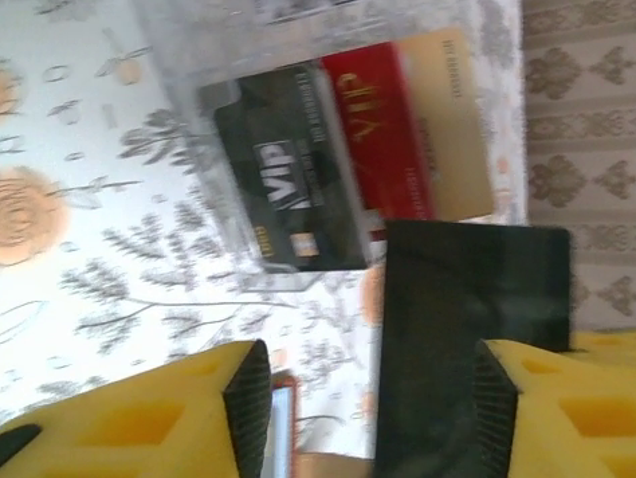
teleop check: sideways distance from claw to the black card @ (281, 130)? Around 0.034 m to the left.
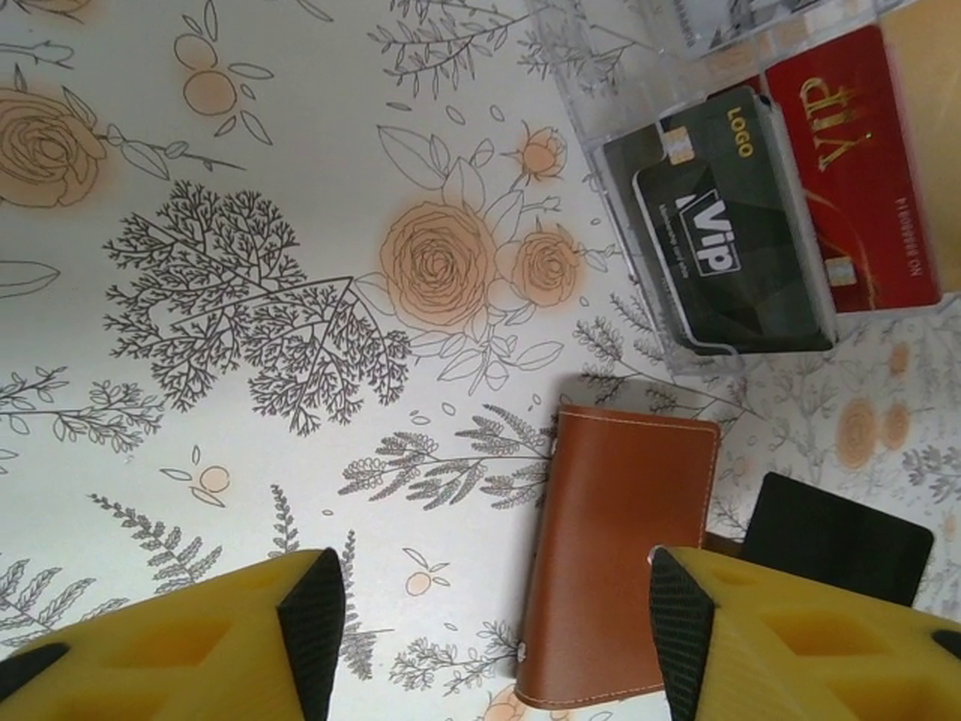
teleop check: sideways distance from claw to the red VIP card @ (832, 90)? Around 0.105 m to the right.
